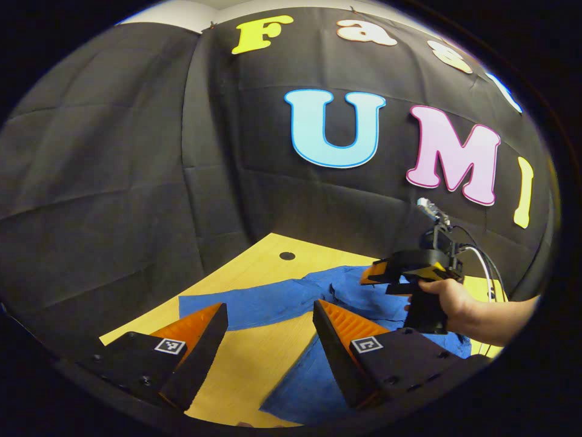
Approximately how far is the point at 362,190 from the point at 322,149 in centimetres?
20.1

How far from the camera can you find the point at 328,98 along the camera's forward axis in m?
0.513

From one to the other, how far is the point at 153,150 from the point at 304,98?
0.574 meters

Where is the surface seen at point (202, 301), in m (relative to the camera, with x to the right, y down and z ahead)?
(-0.190, 0.210, 0.357)

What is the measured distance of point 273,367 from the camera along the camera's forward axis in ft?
0.718

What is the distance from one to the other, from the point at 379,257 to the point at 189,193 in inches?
31.31

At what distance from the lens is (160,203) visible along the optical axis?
1.971 ft

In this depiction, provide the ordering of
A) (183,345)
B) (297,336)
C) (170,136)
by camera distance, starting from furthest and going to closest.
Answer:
(170,136) > (297,336) > (183,345)

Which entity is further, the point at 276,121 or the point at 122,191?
the point at 276,121

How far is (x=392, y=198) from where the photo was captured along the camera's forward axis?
56.9cm

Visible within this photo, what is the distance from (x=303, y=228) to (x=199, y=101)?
0.755m

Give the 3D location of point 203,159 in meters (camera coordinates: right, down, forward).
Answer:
(-0.353, -0.281, 0.704)

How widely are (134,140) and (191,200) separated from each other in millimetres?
370

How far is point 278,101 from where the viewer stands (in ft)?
1.900

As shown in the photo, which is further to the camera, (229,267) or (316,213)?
(316,213)

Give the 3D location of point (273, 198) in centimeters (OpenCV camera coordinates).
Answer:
(-6.9, -9.0, 75.0)

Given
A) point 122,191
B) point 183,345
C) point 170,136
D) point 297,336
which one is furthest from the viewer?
point 170,136

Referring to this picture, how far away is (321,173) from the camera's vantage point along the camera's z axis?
636mm

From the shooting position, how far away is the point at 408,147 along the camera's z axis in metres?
0.482

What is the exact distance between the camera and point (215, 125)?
694 millimetres

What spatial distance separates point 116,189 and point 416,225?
1024 millimetres

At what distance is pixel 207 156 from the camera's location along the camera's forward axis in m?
0.714

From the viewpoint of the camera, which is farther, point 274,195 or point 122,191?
point 274,195
